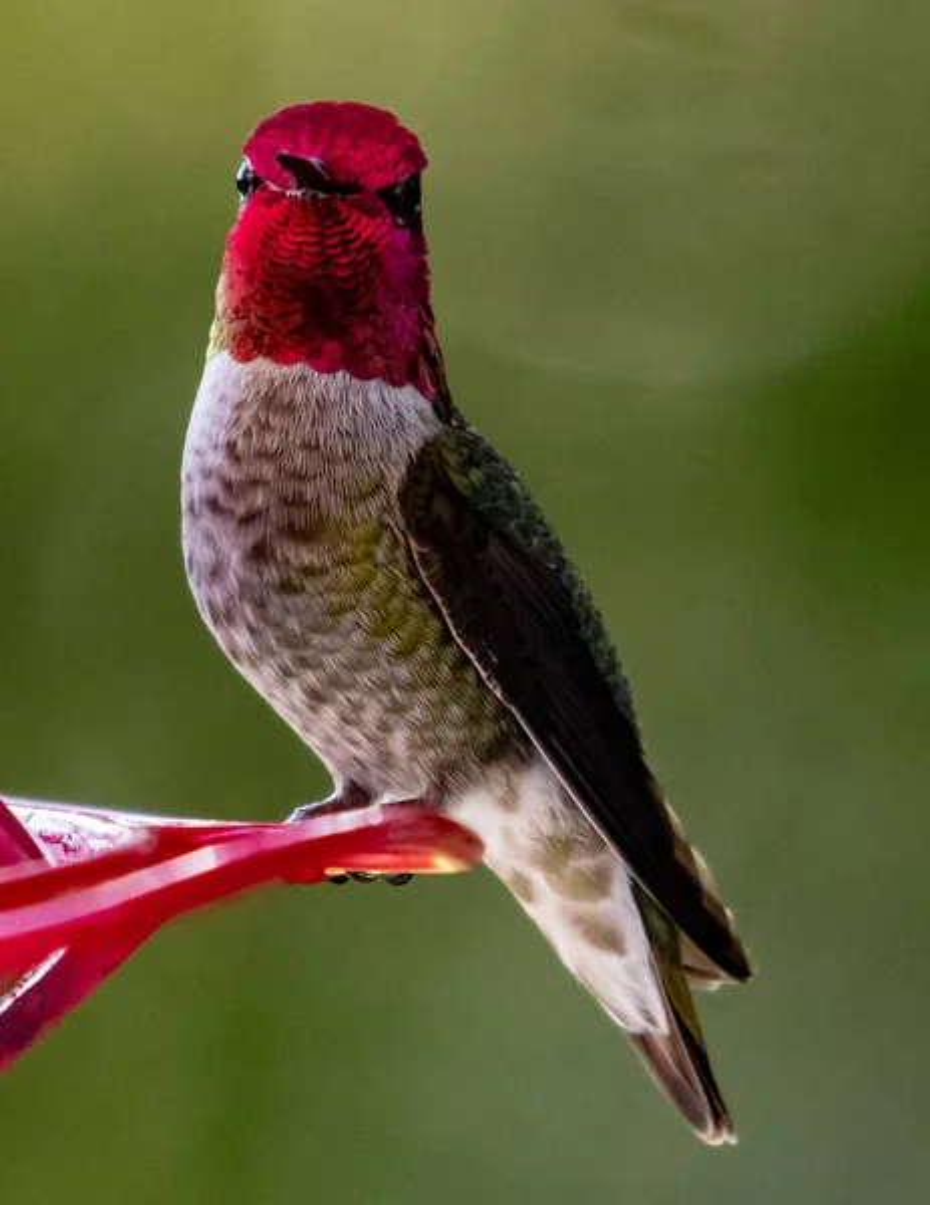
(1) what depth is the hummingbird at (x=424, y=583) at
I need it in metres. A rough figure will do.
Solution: 0.20 m
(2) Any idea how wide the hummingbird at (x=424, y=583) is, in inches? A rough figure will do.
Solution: 1 in
